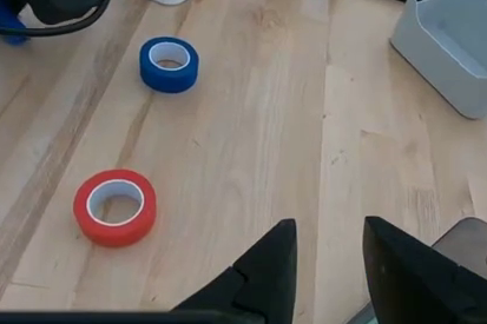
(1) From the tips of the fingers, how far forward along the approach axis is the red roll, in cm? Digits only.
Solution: 19.5
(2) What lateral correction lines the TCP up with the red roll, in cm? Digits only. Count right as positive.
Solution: -15.7
